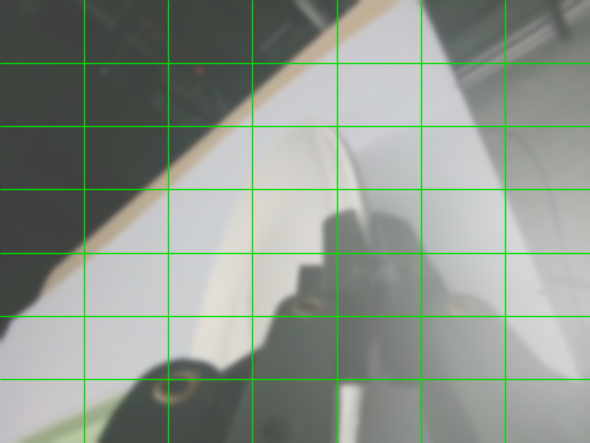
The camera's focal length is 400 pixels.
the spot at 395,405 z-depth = 0.152m
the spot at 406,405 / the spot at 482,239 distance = 0.073m
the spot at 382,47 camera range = 0.282m
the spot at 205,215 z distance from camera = 0.360m
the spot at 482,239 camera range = 0.161m
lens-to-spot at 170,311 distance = 0.324m
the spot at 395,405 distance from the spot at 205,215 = 0.250m
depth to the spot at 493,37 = 1.116m
